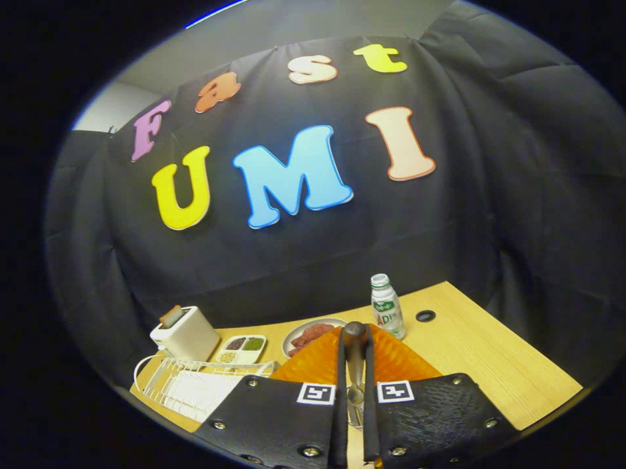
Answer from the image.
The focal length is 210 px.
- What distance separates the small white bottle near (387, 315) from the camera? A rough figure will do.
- That's 38 centimeters.
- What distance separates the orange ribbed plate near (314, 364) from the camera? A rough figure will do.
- That's 9 centimeters.
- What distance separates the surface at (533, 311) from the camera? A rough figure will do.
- That's 35 centimeters.
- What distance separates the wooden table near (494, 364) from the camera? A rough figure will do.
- That's 20 centimeters.
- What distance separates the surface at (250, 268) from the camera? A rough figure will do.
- That's 71 centimeters.
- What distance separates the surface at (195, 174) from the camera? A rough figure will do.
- That's 70 centimeters.
